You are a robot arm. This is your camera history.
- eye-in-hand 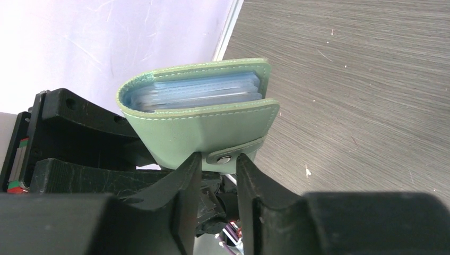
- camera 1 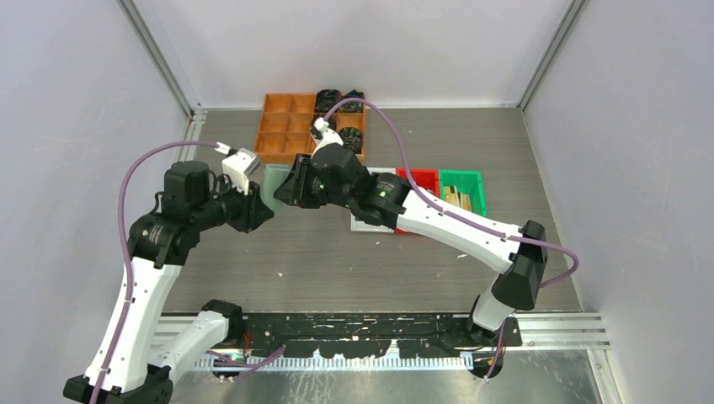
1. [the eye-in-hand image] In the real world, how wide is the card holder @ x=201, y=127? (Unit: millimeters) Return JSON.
{"estimate_mm": 74}
